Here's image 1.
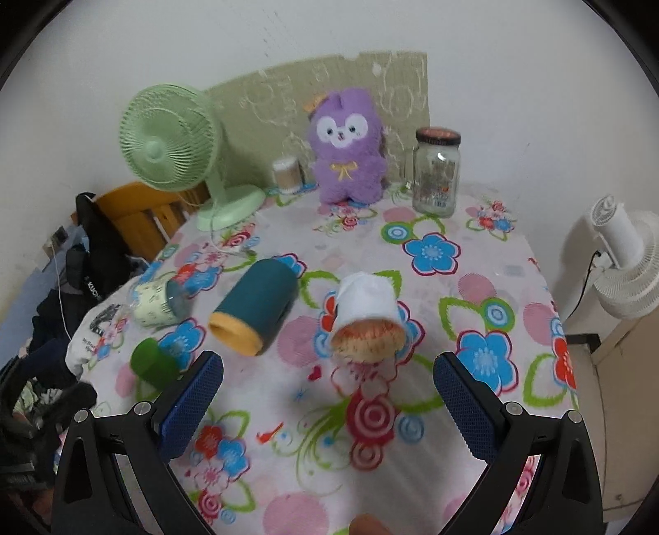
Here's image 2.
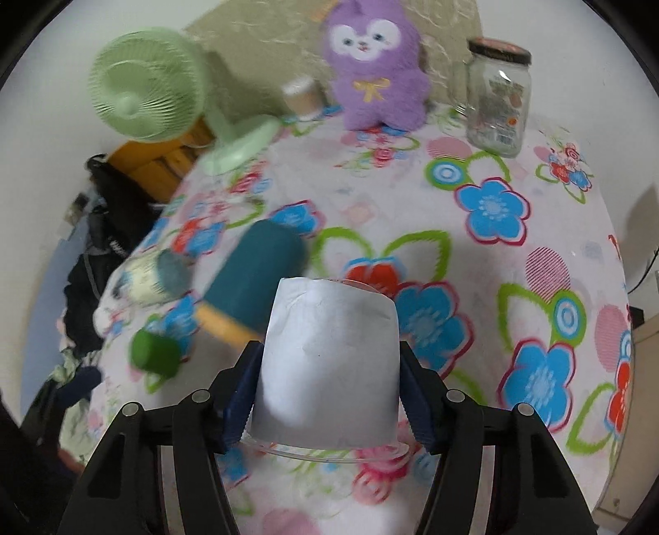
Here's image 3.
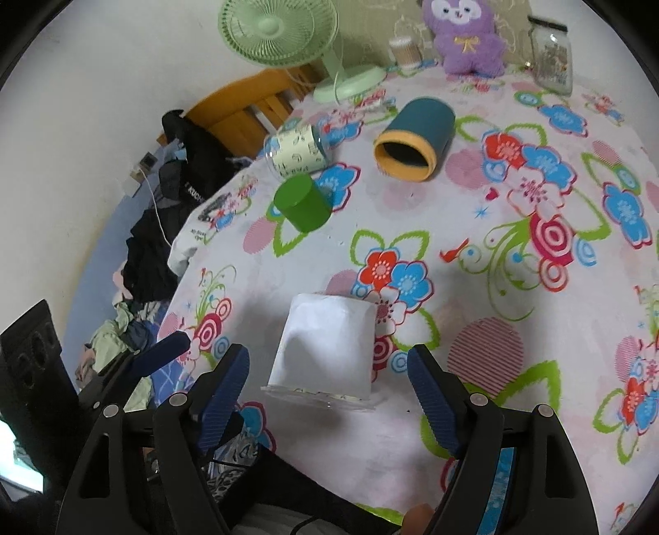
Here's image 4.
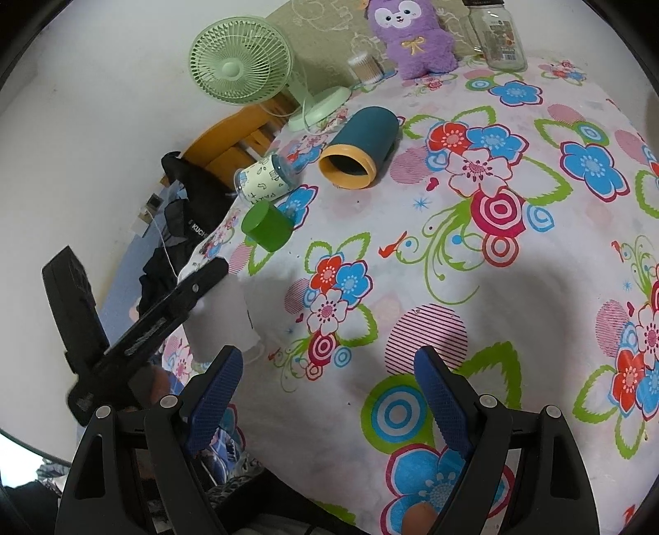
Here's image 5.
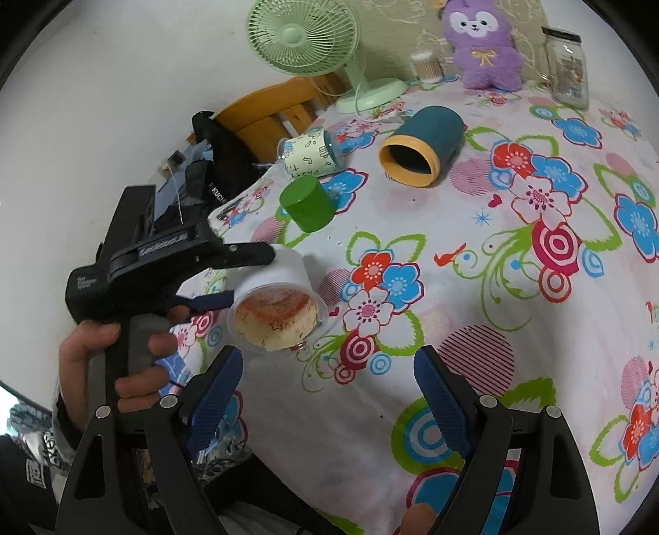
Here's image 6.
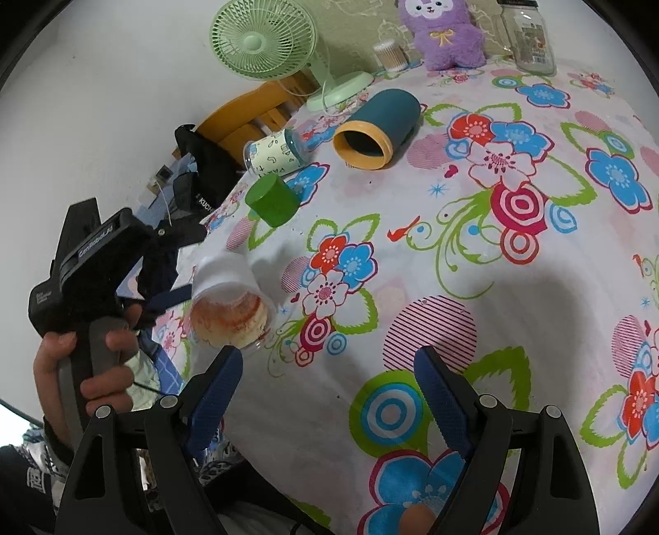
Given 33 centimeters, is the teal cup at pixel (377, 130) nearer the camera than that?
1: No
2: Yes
2
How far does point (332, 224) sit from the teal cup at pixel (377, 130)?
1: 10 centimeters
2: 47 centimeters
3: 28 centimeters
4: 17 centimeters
1
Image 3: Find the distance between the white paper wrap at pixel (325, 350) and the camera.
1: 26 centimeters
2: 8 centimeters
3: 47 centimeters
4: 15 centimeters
4
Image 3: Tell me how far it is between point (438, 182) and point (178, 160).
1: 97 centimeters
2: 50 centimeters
1
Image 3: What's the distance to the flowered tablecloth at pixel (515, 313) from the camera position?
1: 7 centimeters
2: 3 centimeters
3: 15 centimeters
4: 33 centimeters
3
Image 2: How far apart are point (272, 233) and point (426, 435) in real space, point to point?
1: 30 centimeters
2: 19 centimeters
2
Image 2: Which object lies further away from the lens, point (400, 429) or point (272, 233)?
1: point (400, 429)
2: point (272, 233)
2
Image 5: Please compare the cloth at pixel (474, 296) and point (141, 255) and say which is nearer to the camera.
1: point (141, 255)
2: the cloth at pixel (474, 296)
1
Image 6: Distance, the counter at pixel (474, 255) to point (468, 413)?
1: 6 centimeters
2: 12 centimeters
2
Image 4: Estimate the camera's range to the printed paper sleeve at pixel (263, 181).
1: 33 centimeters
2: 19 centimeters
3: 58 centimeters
1
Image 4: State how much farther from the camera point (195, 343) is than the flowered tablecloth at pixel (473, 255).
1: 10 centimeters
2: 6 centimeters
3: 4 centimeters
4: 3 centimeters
4
